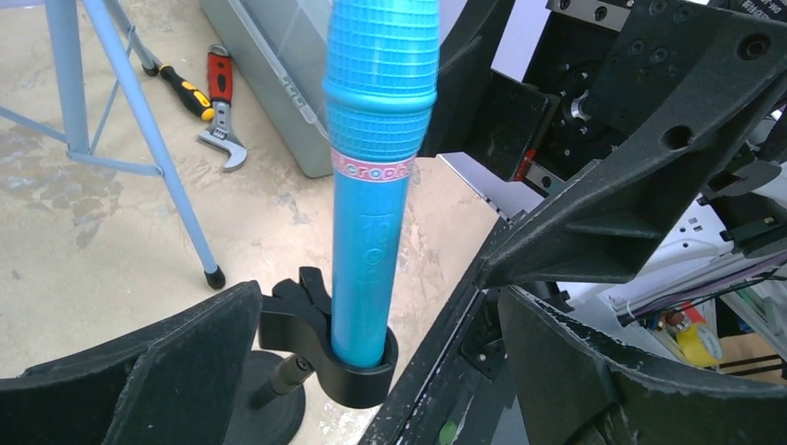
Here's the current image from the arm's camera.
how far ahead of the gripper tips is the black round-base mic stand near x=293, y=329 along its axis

0.036 metres in the pointing direction.

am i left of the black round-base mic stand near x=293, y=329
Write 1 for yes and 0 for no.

0

